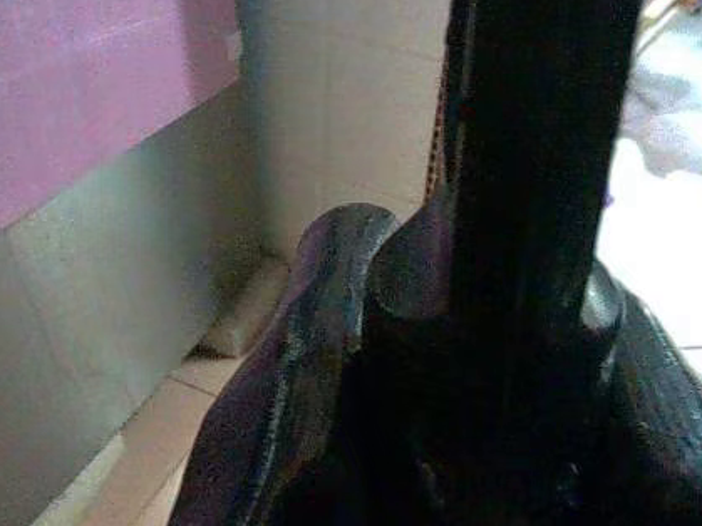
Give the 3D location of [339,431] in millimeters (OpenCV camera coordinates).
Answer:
(-1, 15, 61)

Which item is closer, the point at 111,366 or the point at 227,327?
the point at 111,366

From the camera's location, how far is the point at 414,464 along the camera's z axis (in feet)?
0.211

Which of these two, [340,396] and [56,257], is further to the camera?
[56,257]

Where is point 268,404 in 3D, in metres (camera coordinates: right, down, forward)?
(-0.007, 0.012, 0.061)

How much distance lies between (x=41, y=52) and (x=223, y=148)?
0.350m

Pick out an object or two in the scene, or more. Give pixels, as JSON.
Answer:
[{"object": "dark shaft", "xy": [540, 136]}]

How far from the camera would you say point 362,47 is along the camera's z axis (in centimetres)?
90.9

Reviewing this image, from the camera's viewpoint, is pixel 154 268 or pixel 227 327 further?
pixel 227 327

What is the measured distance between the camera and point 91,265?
29.75 inches

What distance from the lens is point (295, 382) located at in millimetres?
63

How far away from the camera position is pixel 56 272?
2.327 feet

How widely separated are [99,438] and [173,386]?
0.160 meters

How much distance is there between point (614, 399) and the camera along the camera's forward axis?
6.2cm

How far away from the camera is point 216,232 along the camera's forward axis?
976mm

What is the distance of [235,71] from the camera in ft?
2.866

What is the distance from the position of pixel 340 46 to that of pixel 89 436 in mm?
594

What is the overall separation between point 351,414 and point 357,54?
90.4 cm
